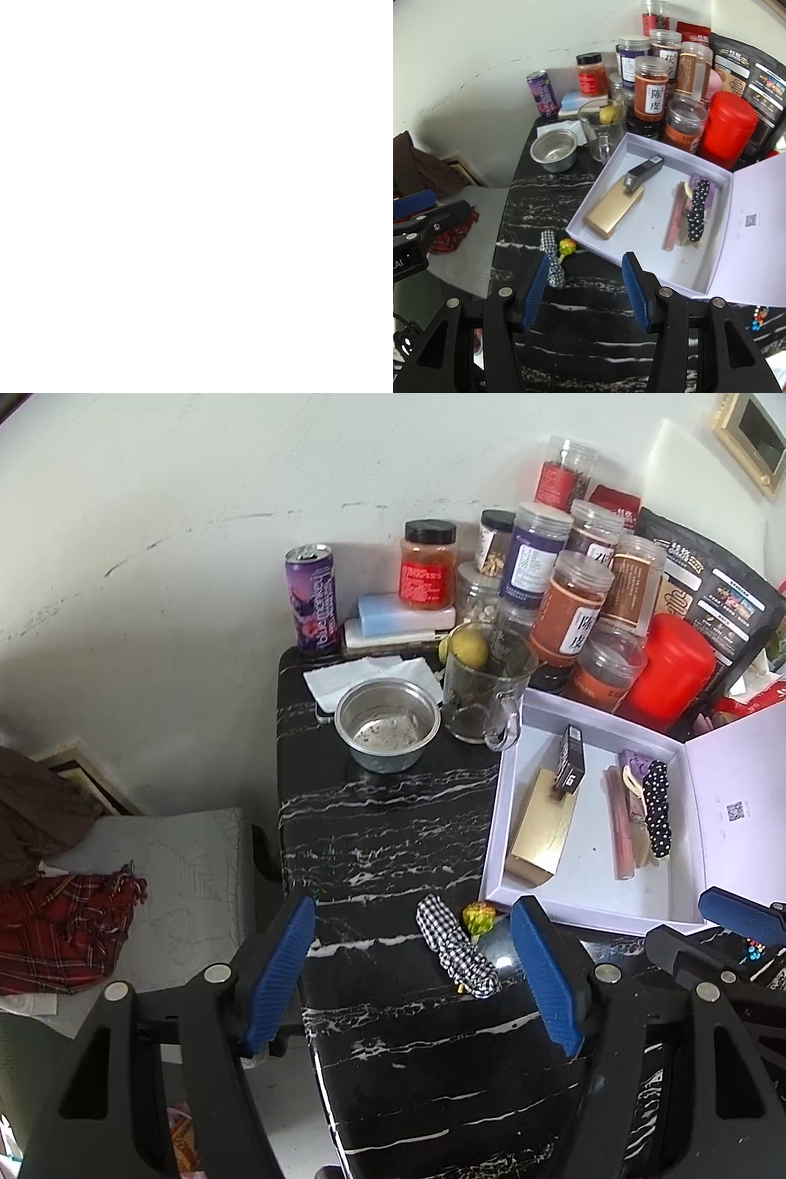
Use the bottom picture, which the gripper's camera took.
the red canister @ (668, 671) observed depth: 0.326 m.
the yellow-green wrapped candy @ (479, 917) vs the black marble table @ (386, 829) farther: The black marble table.
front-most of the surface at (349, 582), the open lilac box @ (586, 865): The open lilac box @ (586, 865).
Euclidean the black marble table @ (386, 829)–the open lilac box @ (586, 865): 0.199 m.
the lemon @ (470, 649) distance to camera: 0.406 m.
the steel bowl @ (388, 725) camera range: 0.402 m.
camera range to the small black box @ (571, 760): 0.302 m.
